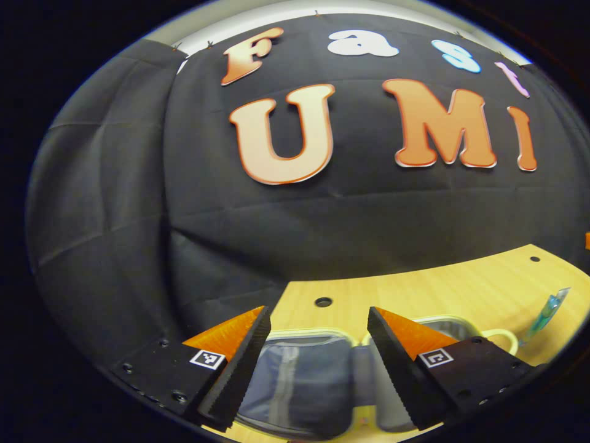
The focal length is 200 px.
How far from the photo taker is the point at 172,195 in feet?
2.15

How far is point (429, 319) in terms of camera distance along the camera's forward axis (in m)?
0.28

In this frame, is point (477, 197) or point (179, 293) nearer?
point (477, 197)

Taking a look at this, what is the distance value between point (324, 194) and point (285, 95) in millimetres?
373

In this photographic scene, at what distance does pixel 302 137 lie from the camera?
52.1 centimetres

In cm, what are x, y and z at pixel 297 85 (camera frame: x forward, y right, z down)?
(46.1, -0.9, -46.7)

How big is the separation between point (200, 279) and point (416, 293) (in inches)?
29.67

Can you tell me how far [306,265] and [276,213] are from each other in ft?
0.76

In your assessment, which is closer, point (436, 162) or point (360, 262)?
point (436, 162)

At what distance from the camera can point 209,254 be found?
685 millimetres

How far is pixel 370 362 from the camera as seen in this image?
0.22m

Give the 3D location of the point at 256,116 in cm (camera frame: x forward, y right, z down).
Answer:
(51.9, -12.7, -36.4)

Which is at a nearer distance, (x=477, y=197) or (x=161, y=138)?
(x=477, y=197)

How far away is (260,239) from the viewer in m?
0.66

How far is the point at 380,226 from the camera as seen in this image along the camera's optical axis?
1.853 ft

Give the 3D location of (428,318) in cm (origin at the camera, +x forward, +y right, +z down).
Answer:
(28.1, 26.2, 22.3)

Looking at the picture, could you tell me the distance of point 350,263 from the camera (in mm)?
634

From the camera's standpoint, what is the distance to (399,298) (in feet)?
1.59

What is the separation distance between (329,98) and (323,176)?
0.27 meters

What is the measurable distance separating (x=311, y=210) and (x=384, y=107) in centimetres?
42.1

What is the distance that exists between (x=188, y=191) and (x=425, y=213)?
32.03 inches
